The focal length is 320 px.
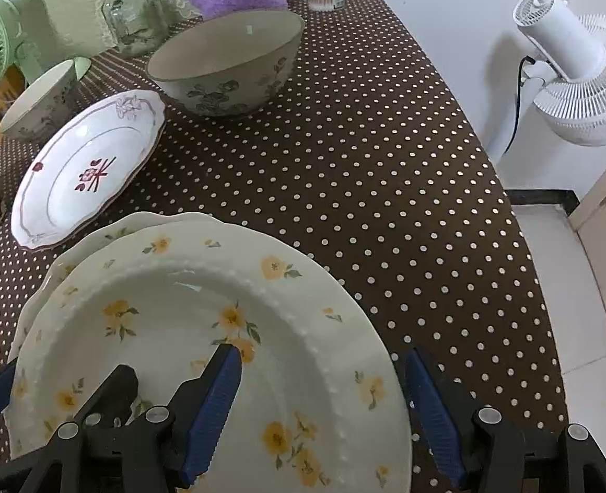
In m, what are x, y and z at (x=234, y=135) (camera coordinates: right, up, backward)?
(-0.054, 0.087, -0.239)

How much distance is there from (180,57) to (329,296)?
23.7 centimetres

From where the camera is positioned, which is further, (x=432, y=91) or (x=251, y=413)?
(x=432, y=91)

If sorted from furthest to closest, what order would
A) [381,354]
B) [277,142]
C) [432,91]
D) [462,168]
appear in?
1. [432,91]
2. [277,142]
3. [462,168]
4. [381,354]

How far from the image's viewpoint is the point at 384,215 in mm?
188

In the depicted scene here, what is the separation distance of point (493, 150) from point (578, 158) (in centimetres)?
55.9

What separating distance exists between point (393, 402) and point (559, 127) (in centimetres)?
54.8

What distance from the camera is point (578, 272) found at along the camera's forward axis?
83.2 centimetres

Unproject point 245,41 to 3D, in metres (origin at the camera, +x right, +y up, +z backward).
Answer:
(-0.052, 0.180, -0.239)

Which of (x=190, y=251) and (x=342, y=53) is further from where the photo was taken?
(x=342, y=53)

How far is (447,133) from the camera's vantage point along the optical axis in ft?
0.720

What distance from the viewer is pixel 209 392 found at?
3.31 inches

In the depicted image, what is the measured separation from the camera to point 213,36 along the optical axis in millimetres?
235

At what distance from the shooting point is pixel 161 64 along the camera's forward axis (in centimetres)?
20.8

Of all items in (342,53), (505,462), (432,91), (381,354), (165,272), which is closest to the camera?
(505,462)

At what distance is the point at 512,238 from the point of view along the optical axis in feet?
0.562

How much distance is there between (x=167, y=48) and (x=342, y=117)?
0.161 metres

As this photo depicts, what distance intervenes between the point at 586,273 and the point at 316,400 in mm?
1240

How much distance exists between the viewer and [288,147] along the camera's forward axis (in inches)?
8.82

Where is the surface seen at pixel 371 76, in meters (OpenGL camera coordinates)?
(0.061, 0.159, -0.265)

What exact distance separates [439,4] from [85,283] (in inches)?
25.10

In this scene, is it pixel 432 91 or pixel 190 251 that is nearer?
pixel 190 251

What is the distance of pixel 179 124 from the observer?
25.8 cm
